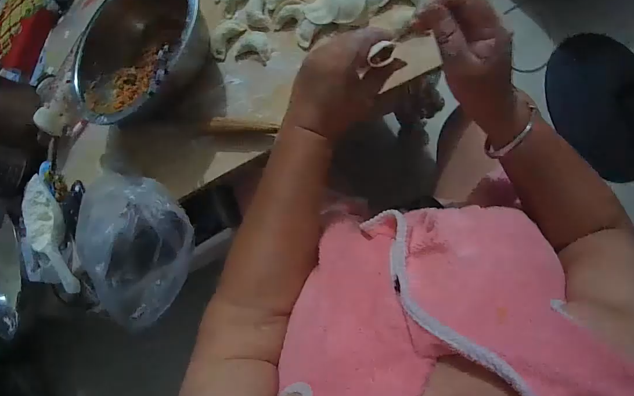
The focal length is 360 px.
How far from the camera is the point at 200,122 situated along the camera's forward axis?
0.49 metres

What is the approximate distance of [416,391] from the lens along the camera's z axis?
18.4 cm

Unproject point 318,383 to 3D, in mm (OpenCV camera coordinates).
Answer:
(1, 122, 213)

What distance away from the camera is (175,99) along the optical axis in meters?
0.48

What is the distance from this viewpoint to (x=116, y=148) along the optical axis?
1.699ft

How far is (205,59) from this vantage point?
0.47m

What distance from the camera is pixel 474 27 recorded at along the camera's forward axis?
0.23 metres

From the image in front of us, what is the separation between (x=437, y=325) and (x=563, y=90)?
2.966ft

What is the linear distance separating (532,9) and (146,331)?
122.0cm

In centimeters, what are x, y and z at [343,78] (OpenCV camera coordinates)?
(2.4, -10.5, 30.3)

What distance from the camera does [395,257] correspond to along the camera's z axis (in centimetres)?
28.0

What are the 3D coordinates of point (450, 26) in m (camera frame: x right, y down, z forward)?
(0.101, -0.128, 0.234)

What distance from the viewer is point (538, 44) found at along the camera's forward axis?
0.82 metres

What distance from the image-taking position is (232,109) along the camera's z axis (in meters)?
0.47

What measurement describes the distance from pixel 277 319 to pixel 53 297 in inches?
22.70
